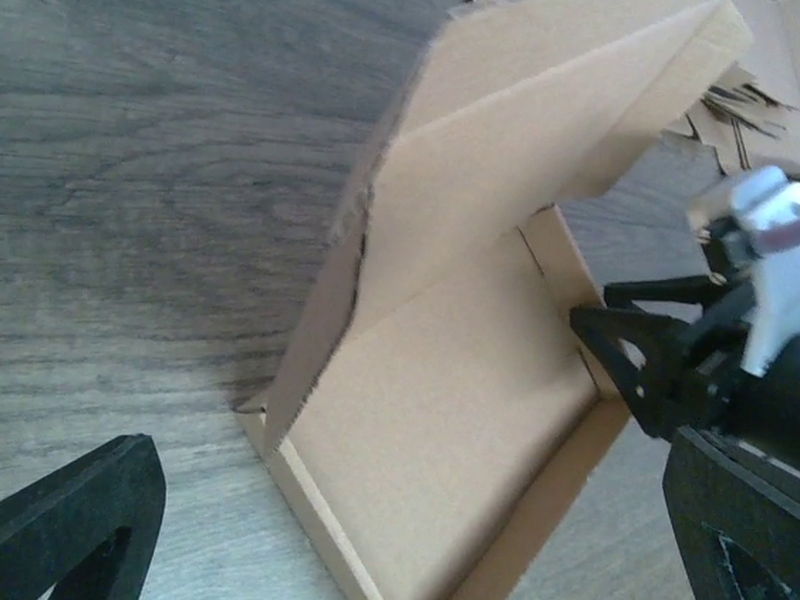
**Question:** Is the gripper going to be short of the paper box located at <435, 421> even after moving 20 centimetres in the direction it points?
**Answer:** No.

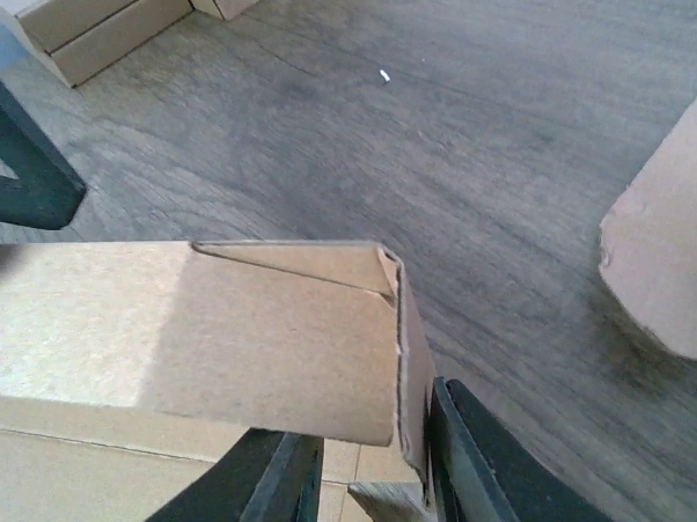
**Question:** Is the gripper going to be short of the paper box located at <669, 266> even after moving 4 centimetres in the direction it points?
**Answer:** Yes.

